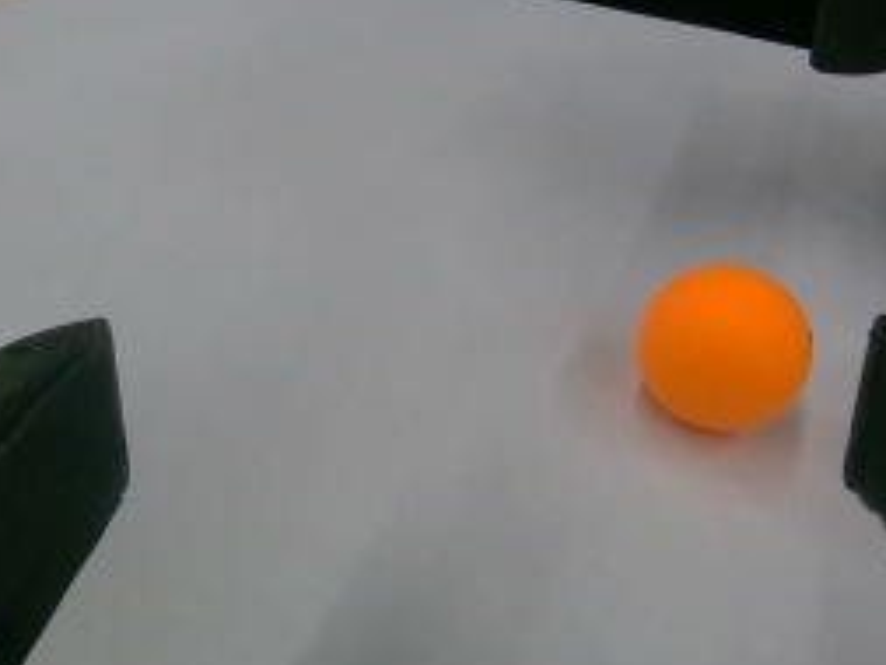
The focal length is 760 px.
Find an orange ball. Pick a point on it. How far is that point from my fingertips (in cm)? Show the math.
Where the fingertips would meet: at (475, 340), depth ≈ 11.2 cm
Orange ball: at (723, 330), depth ≈ 17.0 cm
Ahead = object depth - fingertip depth = 17.0 - 11.2 = 5.8 cm
Right of the fingertips ≈ 6.1 cm
Down from the fingertips ≈ 0.1 cm
Straight-line distance = sqrt(ahead^2 + right^2 + down^2) = sqrt(5.8^2 + 6.1^2 + 0.1^2) = 8.4 cm
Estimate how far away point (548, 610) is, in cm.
15.1
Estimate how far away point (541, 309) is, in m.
0.226
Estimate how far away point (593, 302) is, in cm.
23.0
